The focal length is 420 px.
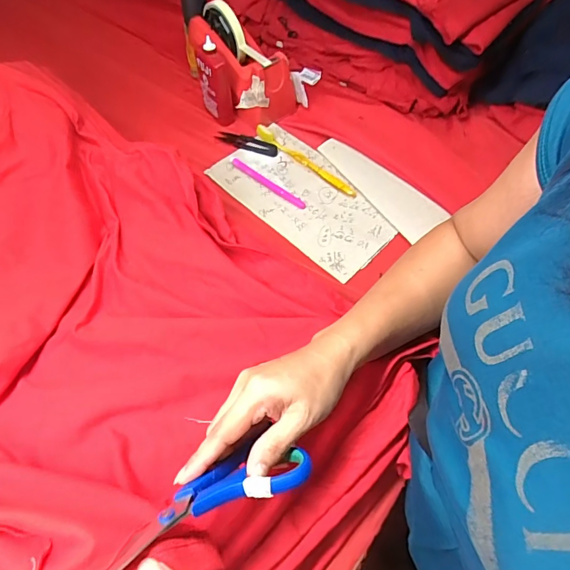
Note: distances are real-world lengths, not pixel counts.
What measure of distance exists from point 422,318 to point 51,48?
768 mm

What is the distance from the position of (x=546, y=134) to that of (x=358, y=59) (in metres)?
0.477

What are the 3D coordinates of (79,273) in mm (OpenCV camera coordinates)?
(-227, -13, 467)

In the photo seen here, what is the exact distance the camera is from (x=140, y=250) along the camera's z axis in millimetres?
473

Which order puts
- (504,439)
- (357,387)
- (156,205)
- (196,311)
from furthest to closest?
(156,205)
(196,311)
(357,387)
(504,439)

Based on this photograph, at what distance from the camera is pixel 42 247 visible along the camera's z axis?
46.5cm

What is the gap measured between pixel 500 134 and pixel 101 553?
26.86 inches

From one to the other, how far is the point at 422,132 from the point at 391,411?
0.444 m

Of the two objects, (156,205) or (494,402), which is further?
(156,205)

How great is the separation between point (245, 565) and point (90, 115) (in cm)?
52.0

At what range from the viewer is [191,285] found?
1.467 ft

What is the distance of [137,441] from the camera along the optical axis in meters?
0.388

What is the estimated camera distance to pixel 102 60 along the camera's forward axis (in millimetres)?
709

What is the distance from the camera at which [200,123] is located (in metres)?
0.641

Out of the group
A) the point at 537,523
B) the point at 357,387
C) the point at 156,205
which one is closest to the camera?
the point at 537,523

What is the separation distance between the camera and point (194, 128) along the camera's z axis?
63.7 centimetres

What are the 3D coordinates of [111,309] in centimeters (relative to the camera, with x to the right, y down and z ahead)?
(-17.9, 2.5, 43.8)

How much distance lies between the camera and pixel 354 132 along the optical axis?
644 millimetres

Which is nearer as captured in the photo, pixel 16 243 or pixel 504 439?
pixel 504 439

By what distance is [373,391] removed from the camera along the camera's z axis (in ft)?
1.290

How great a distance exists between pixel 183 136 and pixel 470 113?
0.438 metres

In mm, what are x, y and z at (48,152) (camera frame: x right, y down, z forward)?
(-276, -154, 495)

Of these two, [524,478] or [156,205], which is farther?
[156,205]
